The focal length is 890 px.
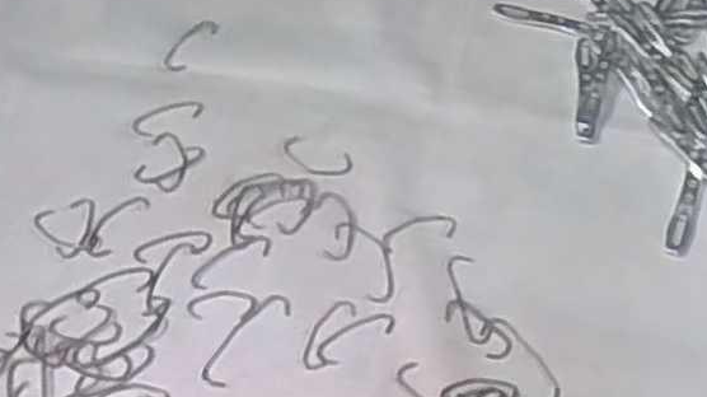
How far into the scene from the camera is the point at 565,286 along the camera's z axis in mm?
407

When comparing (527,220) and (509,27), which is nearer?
(527,220)

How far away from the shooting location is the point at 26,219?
473 mm

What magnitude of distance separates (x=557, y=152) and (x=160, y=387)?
221 mm

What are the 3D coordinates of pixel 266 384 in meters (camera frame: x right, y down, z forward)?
(-0.038, 0.082, 0.404)

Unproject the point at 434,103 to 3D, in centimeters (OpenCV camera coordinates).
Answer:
(4.4, -5.1, 47.8)

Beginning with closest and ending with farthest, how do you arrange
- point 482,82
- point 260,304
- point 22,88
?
point 260,304 < point 482,82 < point 22,88

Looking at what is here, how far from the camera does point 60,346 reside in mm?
431

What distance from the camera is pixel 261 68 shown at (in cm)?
50.7

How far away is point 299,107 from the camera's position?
48.8 centimetres

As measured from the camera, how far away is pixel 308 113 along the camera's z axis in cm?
48.6

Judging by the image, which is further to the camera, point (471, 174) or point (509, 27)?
point (509, 27)

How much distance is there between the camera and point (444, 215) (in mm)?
440

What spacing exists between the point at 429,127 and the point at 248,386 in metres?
0.16

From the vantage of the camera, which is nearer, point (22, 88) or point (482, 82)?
point (482, 82)

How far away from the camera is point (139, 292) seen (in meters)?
0.44

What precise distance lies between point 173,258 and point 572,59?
0.764 feet

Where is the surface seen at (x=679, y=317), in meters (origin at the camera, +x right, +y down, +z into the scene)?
(0.147, 0.054, 0.391)

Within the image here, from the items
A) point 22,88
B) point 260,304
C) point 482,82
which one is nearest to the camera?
point 260,304

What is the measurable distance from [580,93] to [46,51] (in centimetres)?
31.3

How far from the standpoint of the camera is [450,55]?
0.49m

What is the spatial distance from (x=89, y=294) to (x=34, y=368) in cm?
4.0

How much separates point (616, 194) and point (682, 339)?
0.08 m
